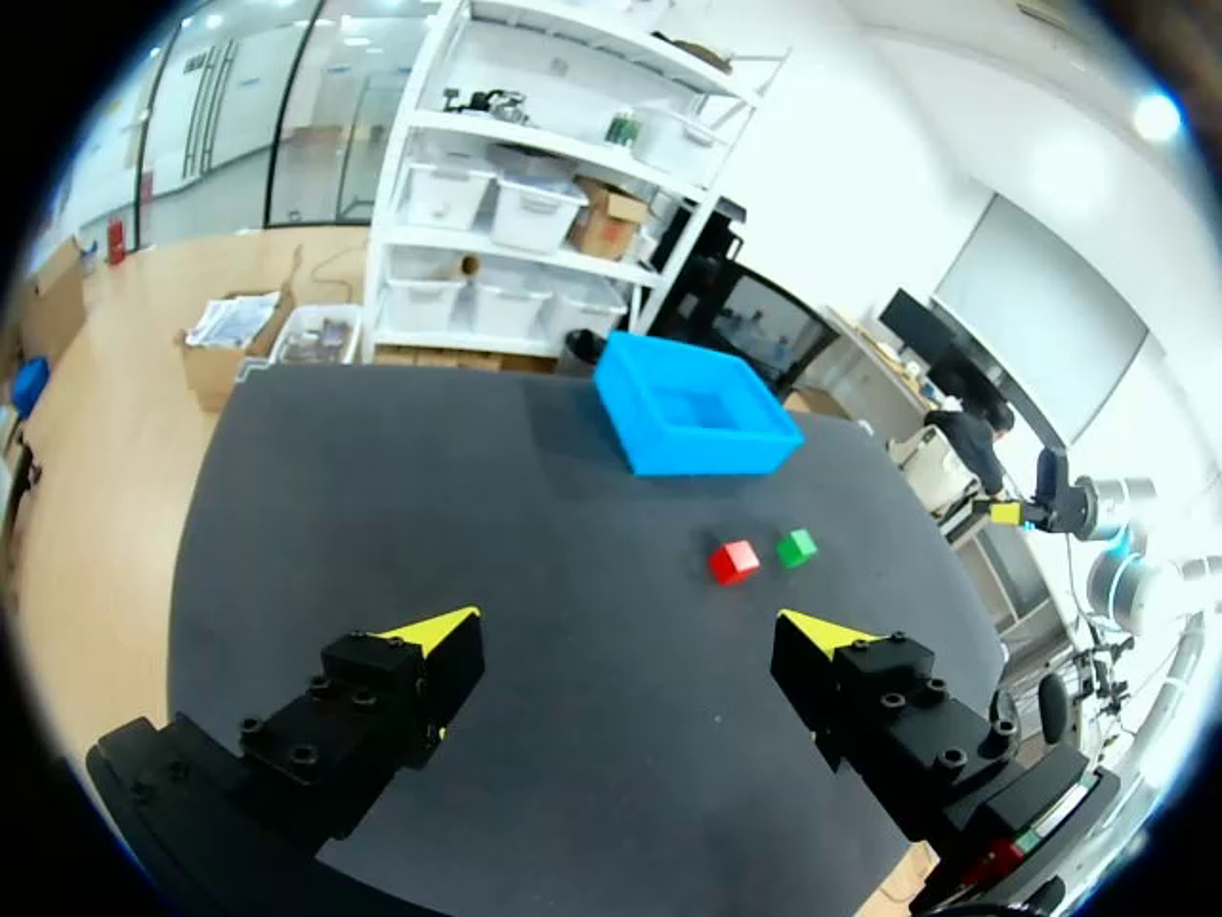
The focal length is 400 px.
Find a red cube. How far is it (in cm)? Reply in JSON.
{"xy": [732, 562], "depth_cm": 34.7}
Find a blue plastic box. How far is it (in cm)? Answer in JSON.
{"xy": [690, 409], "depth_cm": 54.2}
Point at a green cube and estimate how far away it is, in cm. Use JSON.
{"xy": [795, 549], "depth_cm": 40.3}
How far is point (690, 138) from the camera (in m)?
1.048
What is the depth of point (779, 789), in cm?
23.0
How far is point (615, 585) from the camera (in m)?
0.310
